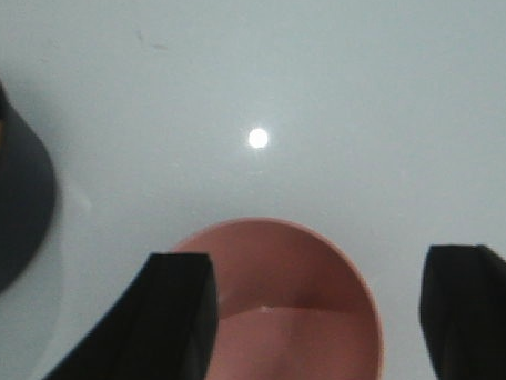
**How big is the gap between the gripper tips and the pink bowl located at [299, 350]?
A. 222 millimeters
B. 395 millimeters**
A.

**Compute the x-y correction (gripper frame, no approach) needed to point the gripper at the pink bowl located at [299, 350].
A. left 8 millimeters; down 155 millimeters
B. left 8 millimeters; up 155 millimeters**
A.

